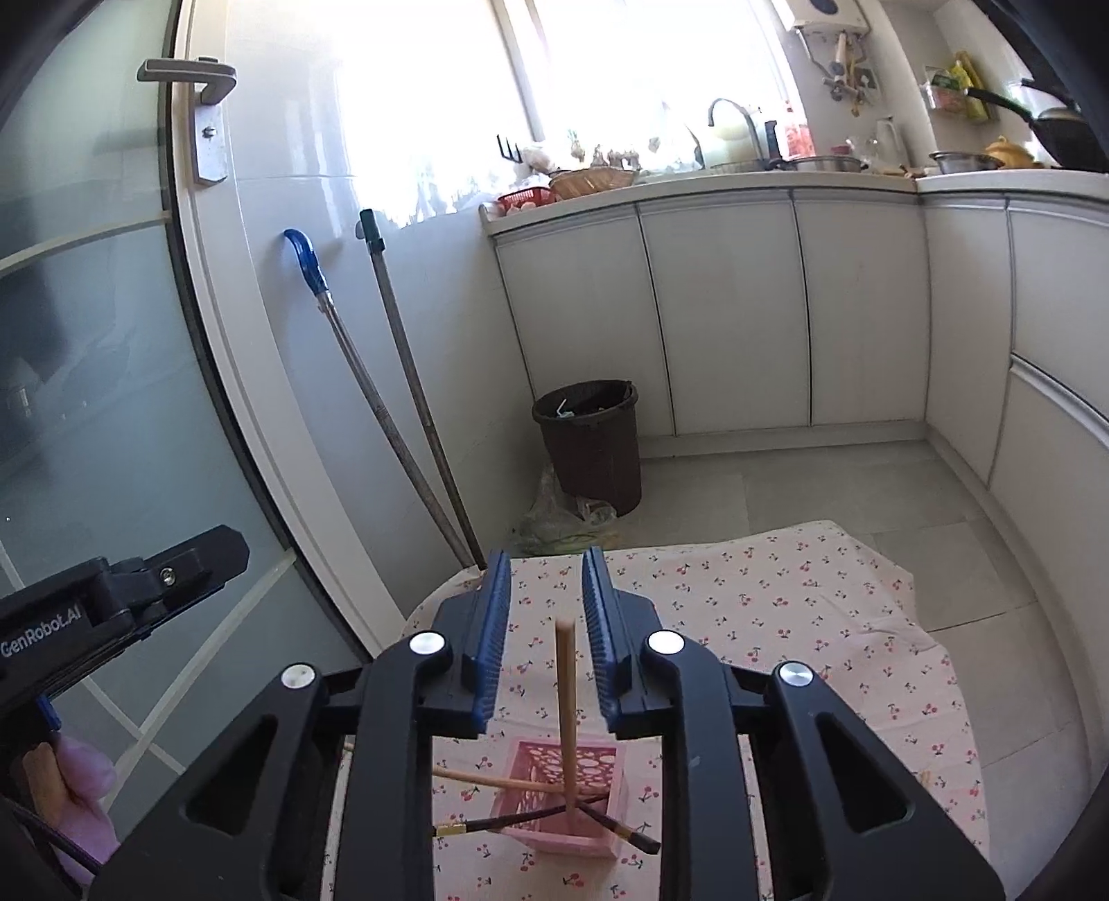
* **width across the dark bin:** 0.213 metres
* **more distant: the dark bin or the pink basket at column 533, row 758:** the dark bin
